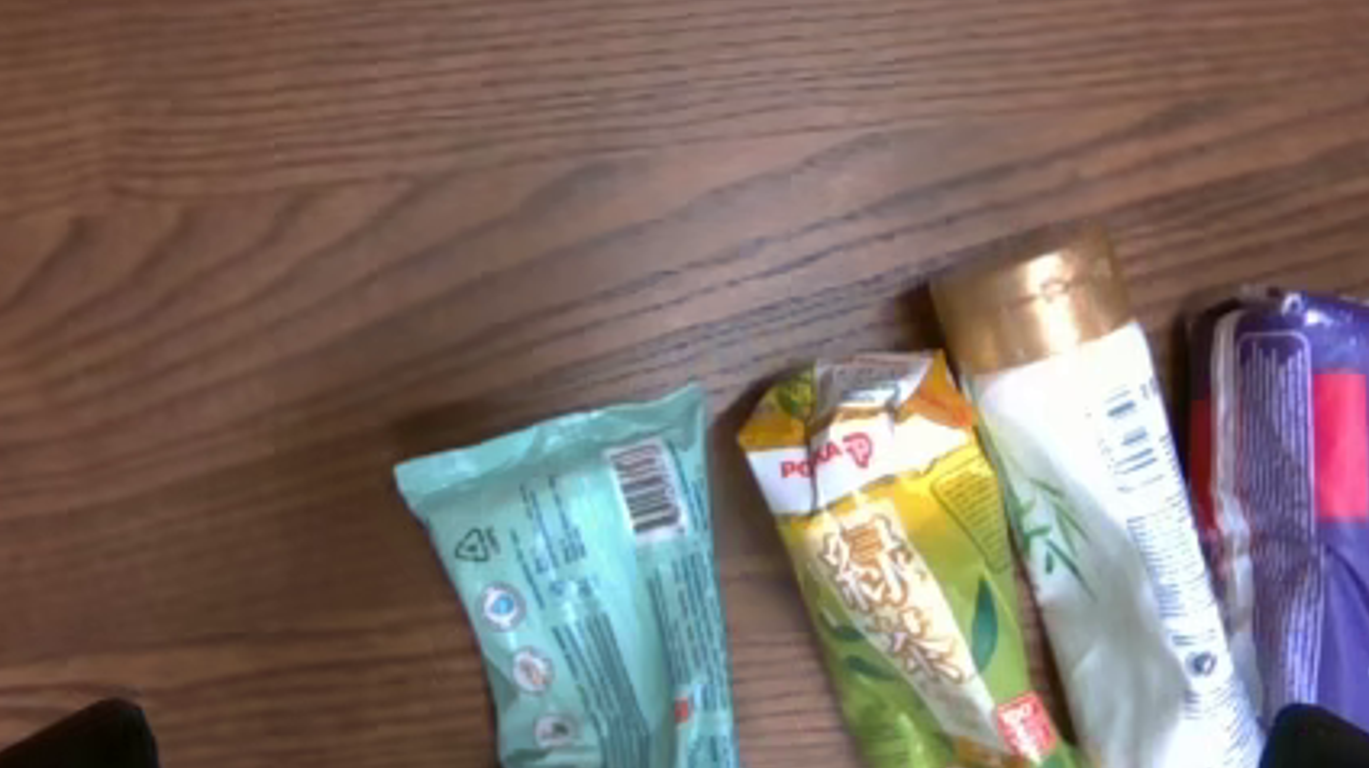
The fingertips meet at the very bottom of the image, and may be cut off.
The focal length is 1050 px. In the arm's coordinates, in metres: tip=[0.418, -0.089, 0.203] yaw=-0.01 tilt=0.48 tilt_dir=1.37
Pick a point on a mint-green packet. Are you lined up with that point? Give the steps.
Mint-green packet: pixel (563, 511)
Where the gripper would land: (620, 531)
Error right in the picture ≈ -0.015 m
Error up in the picture ≈ 0.005 m
Picture right, in the arm's axes = (cos(yaw), sin(yaw)) = (cos(-0.01), sin(-0.01)) = (1.000, -0.010)
Picture up, in the arm's axes = (-sin(yaw), cos(yaw)) = (0.010, 1.000)
Move = error right · picture right + error up · picture up = -0.015 · (1.000, -0.010) + 0.005 · (0.010, 1.000) = (-0.015, 0.005) m
Goal = tip + move = (0.418, -0.089) + (-0.015, 0.005) = (0.403, -0.084) m
Length of the move = √((-0.015)² + 0.005²) = 0.016 m
Lined up (within 0.02 m)? 0.016 < 0.02, so yes
